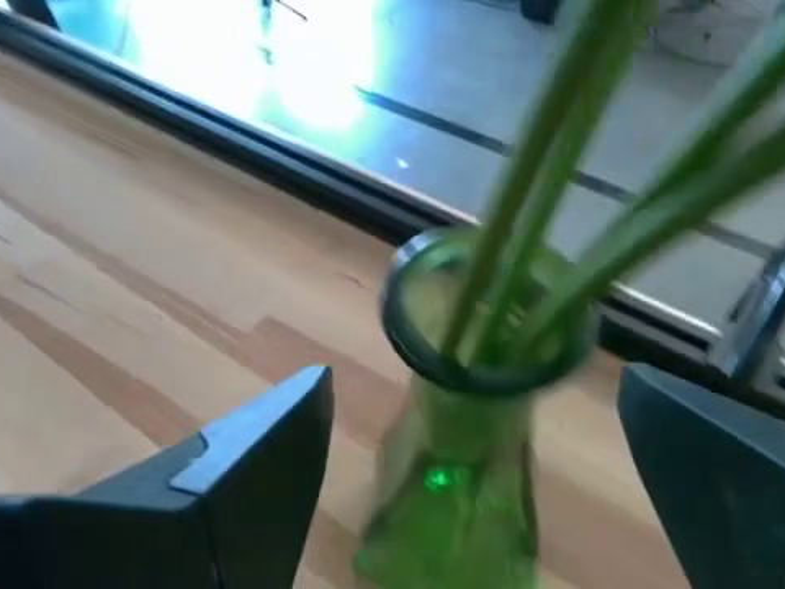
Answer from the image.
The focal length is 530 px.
need to line up on the stem at pixel <650, 226>, how much each way
In centimeters, please. No need to be exact.
right by 2 cm, up by 4 cm
Estimate the distance from the camera to the stem at pixel <650, 226>. In centimeters, please. No need to be exact.
8 cm
